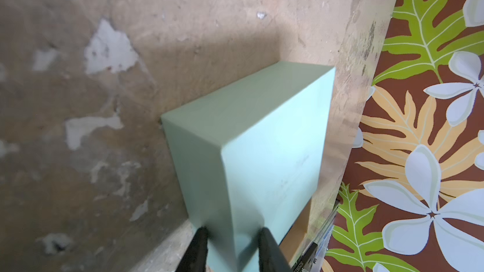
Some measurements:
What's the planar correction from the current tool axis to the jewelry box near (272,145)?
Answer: Right 1.5 centimeters, up 4.8 centimeters
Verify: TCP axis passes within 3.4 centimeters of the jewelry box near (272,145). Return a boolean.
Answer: False
